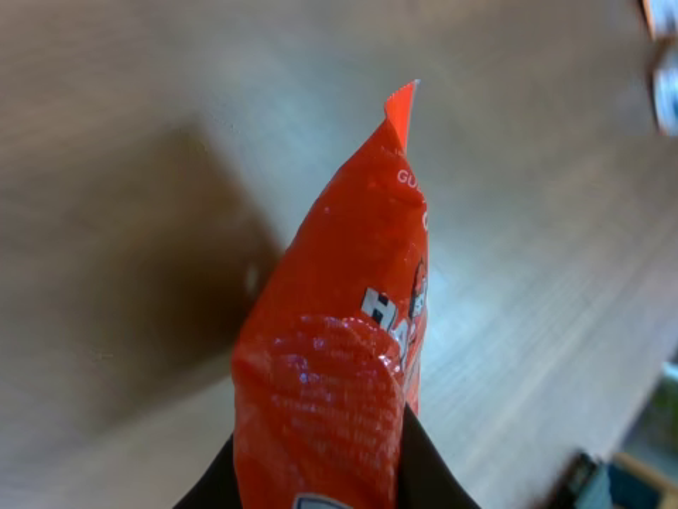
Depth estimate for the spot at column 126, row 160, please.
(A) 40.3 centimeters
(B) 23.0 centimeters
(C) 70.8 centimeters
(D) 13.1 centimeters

(D)

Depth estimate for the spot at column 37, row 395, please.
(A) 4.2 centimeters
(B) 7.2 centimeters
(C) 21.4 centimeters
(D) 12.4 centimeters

(D)

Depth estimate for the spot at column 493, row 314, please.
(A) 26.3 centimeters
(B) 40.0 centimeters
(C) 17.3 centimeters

(A)

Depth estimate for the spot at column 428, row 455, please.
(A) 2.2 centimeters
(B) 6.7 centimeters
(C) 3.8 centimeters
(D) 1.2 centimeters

(B)

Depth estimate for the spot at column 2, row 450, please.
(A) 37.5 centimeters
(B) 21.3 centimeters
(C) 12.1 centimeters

(C)

